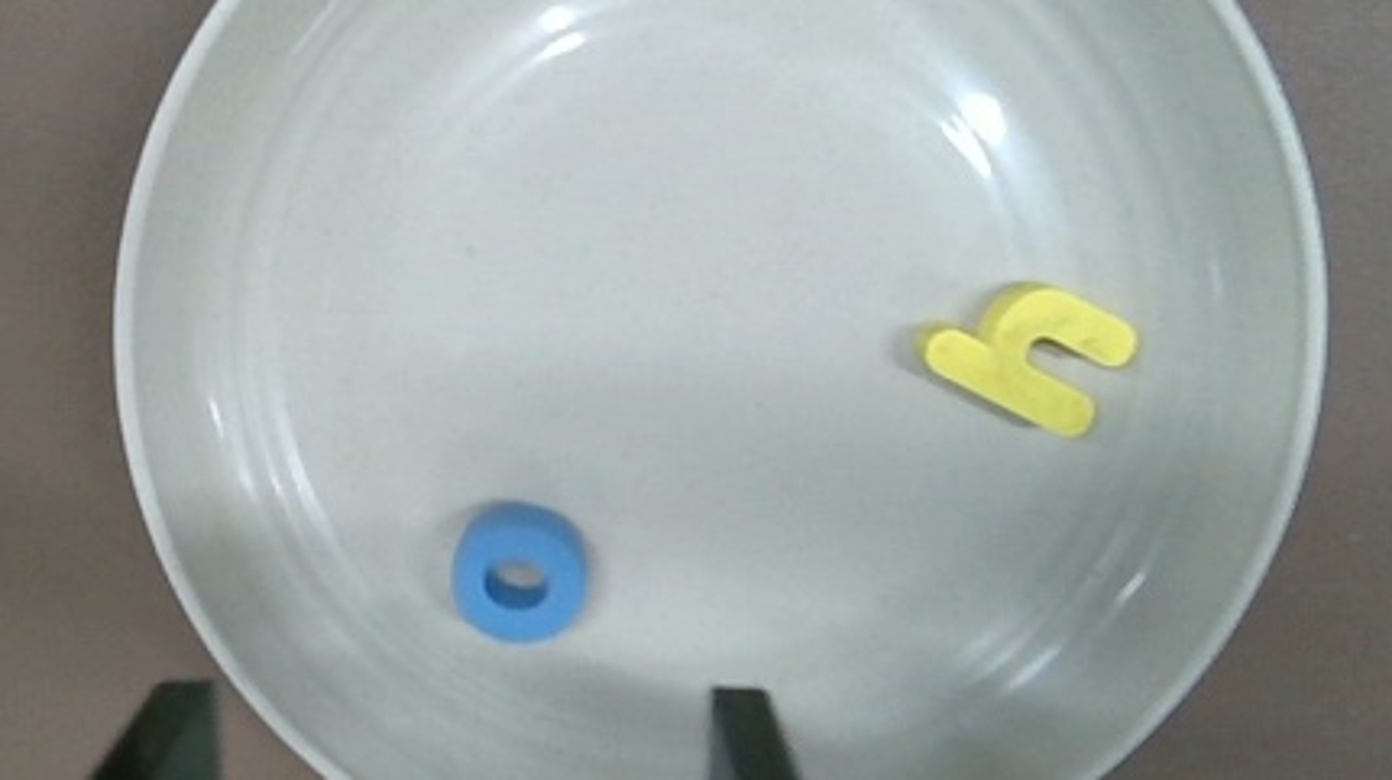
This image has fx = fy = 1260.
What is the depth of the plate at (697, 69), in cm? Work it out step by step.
True size: about 19.9 cm
Opposite edges: (123, 429), (1312, 200)
Size in pixels = sqrt((1312 - 123)^2 + (429 - 200)^2) = 1211 px
Depth = focal length * true size / size in pixels = 1260 * 19.9 / 1211 = 20.7 cm
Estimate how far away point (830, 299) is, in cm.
22.6
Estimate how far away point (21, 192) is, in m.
0.230
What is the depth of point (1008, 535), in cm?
23.0
